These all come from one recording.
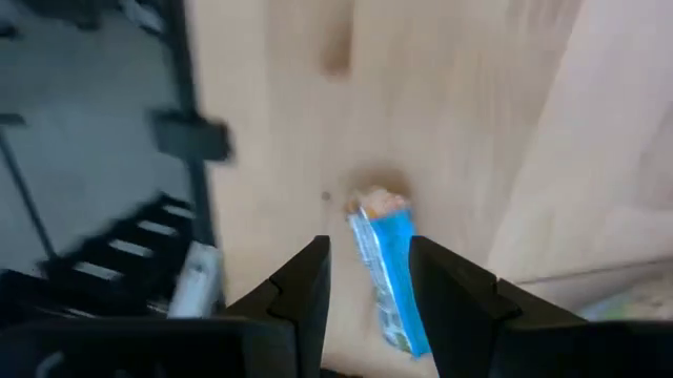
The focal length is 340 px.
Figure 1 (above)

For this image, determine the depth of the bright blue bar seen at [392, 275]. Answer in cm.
around 19.6 centimetres
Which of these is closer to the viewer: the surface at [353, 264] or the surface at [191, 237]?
the surface at [353, 264]
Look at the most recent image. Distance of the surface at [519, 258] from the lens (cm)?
around 18.9 centimetres
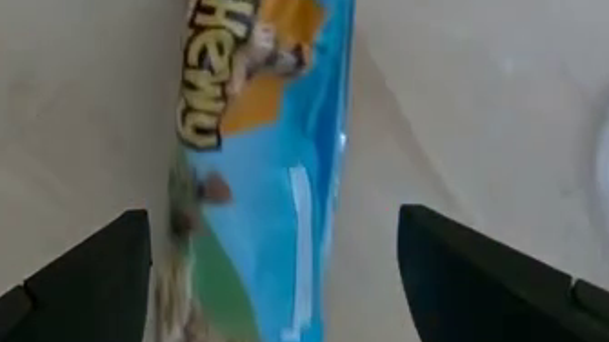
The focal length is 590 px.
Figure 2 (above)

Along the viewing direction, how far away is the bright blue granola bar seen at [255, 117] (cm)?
around 10.4 centimetres
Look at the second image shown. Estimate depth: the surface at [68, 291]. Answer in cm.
around 7.0 centimetres
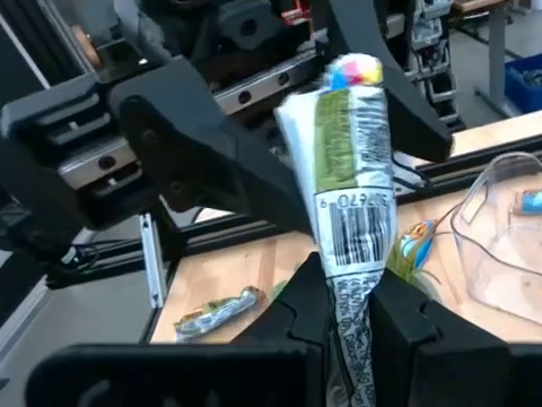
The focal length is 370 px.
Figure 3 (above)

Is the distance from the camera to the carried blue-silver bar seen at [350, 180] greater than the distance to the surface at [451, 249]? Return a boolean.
false
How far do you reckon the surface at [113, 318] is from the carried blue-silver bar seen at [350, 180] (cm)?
around 219.1 centimetres
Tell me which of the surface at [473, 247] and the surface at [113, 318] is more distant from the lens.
the surface at [113, 318]
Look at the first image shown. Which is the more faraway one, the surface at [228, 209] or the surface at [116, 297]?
the surface at [116, 297]
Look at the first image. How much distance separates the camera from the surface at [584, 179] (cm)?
around 16.1 centimetres
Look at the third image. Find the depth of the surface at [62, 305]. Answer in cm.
around 227.6 centimetres
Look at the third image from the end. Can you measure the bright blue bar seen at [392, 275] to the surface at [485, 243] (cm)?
around 5.5 centimetres
